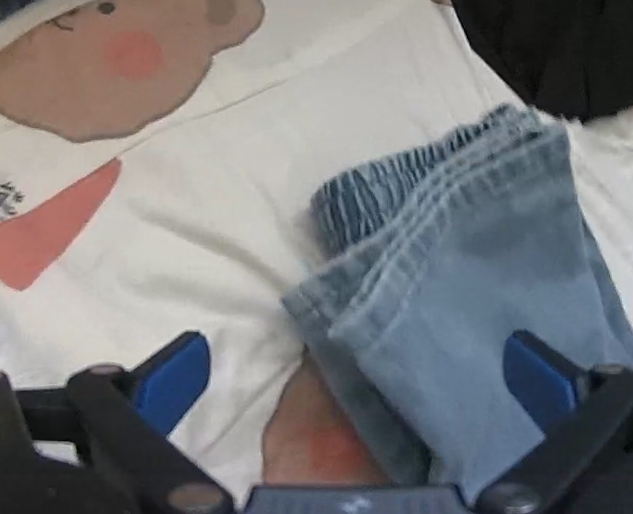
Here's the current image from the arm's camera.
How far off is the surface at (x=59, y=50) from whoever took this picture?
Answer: Around 29.8 cm.
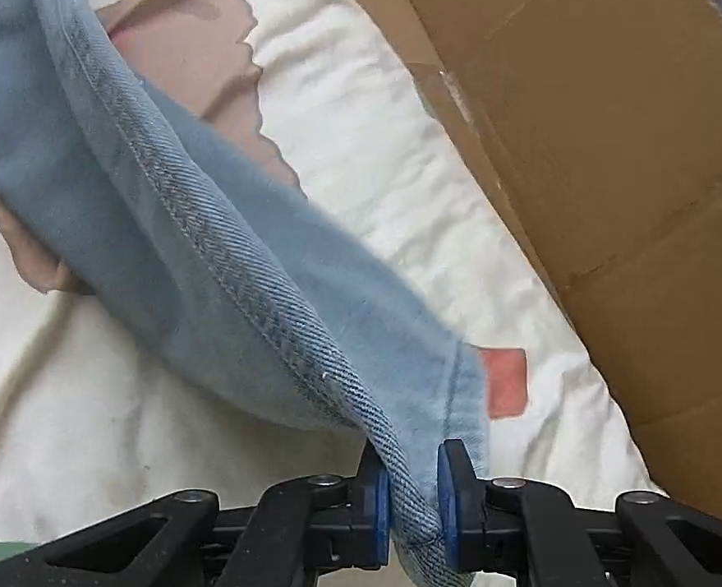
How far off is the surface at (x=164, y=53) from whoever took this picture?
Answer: Around 33.3 cm.
